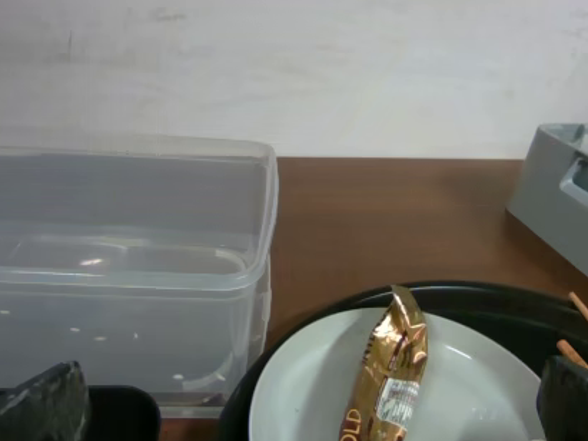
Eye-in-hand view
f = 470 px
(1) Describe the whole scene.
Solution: A brown wooden table stands against a pale wall, with a clear plastic container on the left and a grey object at the right edge. In front, a round black tray holds a pale plate with a gold-wrapped bar on it. Dark gripper fingers show at the lower left and right edges.
(2) For my depth test, please say which of pixel [481, 305] and pixel [106, 136] is the farther object.
Solution: Pixel [106, 136]
(3) Would you say the gold wrapper seen at [391, 377] lies more than 100 millimeters from where the camera is? Reply YES or NO.
Solution: YES
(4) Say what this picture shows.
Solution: A gold-wrapped snack bar lies on a pale plate in a round black tray, beside a clear plastic container on a brown wooden table.
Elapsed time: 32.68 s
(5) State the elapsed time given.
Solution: 32.68 s
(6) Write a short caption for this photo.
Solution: Gold-wrapped bar on a pale plate
(7) What's the camera's distance to pixel [248, 149]?
Solution: 381 millimeters
